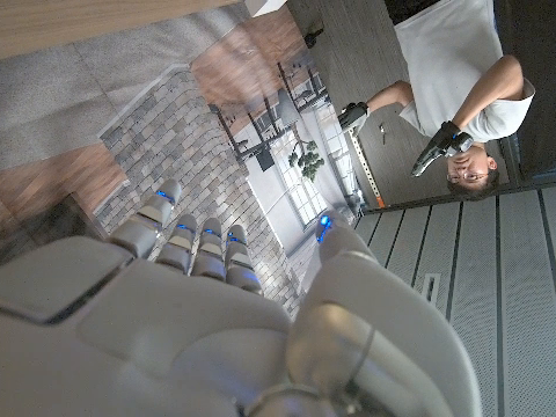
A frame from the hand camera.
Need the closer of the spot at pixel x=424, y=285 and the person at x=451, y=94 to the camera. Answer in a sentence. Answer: Comparing the spot at pixel x=424, y=285 with the person at x=451, y=94, the nearer to the camera is the person at x=451, y=94.
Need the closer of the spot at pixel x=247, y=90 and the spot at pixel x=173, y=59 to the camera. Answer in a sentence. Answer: Comparing the spot at pixel x=247, y=90 with the spot at pixel x=173, y=59, the nearer to the camera is the spot at pixel x=173, y=59.
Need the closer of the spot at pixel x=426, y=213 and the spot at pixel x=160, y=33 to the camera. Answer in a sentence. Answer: Comparing the spot at pixel x=426, y=213 with the spot at pixel x=160, y=33, the nearer to the camera is the spot at pixel x=160, y=33.
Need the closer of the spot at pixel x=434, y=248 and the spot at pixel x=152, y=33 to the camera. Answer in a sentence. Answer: Comparing the spot at pixel x=434, y=248 with the spot at pixel x=152, y=33, the nearer to the camera is the spot at pixel x=152, y=33.
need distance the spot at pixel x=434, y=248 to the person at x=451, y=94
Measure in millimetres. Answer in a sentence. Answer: The straight-line distance between the spot at pixel x=434, y=248 and the person at x=451, y=94 is 1030 mm.
